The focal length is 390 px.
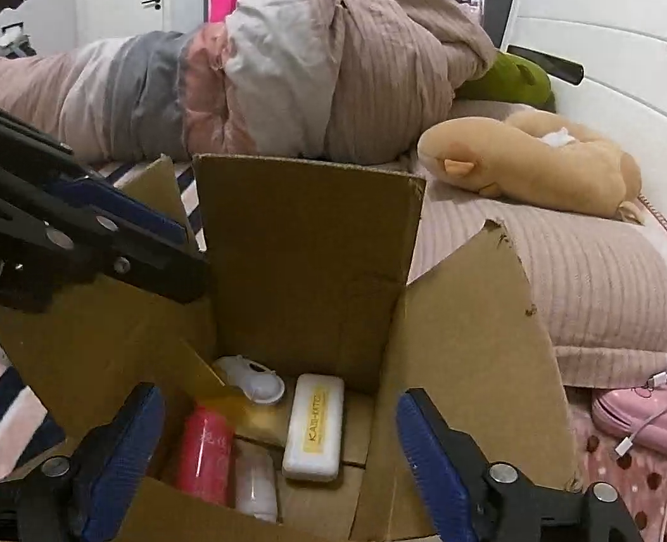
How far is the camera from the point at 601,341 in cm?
27.6

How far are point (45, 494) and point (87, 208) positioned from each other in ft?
0.255

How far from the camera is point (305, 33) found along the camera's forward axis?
1.625 ft

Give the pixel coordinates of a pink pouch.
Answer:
(646, 409)

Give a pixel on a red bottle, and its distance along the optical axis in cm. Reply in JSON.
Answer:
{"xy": [206, 454], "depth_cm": 21.2}

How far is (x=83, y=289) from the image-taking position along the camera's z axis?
0.463ft

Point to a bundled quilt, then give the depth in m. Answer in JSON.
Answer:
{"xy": [308, 68], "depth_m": 0.516}

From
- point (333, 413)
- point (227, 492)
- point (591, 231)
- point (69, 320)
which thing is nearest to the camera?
point (69, 320)

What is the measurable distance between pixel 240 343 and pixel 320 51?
439 millimetres

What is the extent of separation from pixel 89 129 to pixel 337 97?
433 mm

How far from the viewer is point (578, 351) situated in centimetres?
28.1

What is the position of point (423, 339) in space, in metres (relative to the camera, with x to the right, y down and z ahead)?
(0.044, 0.032, 0.183)

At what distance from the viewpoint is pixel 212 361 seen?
0.936 feet

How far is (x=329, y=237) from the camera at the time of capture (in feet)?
0.726

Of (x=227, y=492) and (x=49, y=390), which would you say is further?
(x=227, y=492)

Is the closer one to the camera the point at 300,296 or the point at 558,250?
the point at 300,296

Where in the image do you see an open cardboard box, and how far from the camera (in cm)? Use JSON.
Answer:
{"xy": [308, 251], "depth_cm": 22.9}

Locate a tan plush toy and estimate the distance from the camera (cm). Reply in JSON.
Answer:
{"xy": [529, 163], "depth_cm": 40.5}

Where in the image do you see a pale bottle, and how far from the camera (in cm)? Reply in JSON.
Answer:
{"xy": [255, 486], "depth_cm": 21.7}

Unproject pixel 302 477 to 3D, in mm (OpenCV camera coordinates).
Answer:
(-16, 130, 222)

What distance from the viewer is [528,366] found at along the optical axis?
12.1 cm

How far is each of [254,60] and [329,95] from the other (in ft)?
0.412

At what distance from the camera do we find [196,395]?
0.249 m
